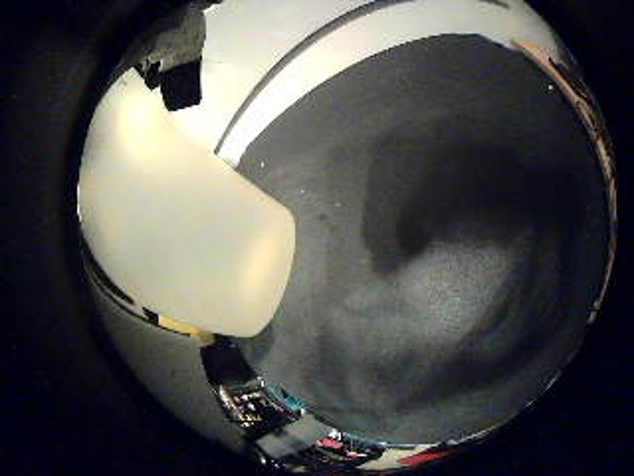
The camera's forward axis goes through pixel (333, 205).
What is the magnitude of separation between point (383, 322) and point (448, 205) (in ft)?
0.455

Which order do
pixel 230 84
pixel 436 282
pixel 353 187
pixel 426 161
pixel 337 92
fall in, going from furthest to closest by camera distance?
pixel 230 84 > pixel 337 92 > pixel 353 187 > pixel 426 161 > pixel 436 282

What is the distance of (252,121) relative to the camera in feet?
2.044

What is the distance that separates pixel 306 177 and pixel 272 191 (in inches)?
4.97

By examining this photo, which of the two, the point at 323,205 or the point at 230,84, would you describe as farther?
the point at 230,84

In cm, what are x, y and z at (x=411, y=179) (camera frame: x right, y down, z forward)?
(8.0, -2.4, 16.1)

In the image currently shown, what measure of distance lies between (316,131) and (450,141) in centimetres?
27.0

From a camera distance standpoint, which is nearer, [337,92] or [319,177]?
[319,177]

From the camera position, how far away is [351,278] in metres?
0.164

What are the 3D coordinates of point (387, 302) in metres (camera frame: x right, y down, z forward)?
(0.049, 0.106, 0.133)

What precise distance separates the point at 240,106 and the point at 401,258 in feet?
2.649

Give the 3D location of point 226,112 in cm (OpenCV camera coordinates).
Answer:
(-53.1, -41.1, 52.3)

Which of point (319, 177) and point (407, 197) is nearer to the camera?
point (407, 197)

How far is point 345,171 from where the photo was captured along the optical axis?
224 millimetres

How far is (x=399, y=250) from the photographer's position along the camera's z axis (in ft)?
0.471

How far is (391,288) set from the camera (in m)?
0.136

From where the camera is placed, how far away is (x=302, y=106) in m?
0.451

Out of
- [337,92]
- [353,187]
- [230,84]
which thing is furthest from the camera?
[230,84]

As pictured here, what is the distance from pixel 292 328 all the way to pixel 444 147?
33.4cm

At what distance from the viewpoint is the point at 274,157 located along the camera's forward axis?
1.361 ft

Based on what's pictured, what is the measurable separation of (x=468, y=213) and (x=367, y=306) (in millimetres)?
142

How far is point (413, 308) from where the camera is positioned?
117 millimetres

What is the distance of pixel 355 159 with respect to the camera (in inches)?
8.67
